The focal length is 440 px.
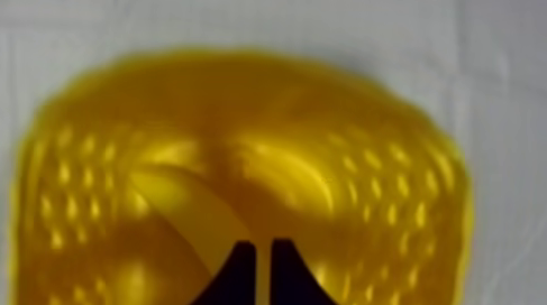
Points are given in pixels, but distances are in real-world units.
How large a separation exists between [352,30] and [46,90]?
0.198 m

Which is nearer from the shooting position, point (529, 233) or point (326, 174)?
point (326, 174)

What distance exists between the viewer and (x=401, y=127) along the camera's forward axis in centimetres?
18.0

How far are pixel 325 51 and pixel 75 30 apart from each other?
158 mm

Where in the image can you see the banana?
(191, 212)

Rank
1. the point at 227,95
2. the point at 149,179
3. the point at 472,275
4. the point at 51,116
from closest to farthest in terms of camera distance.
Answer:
1. the point at 51,116
2. the point at 227,95
3. the point at 149,179
4. the point at 472,275

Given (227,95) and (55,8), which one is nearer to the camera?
(227,95)

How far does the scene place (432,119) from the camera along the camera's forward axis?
0.281 meters

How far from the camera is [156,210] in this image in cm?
23.8

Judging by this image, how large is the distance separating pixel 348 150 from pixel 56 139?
14.6 cm

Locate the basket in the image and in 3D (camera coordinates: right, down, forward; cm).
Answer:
(397, 186), at (6.3, 1.7, 21.5)

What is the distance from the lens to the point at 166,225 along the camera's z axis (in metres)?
0.245

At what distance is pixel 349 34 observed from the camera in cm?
27.5

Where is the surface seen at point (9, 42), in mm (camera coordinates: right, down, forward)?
(-170, -73, 238)

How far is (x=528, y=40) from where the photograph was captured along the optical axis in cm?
30.1

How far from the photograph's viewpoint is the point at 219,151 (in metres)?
0.251

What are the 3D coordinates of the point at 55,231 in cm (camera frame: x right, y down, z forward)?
(-9.5, 3.3, 17.1)

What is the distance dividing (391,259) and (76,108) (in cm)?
16.7

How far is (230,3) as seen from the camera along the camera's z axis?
263mm
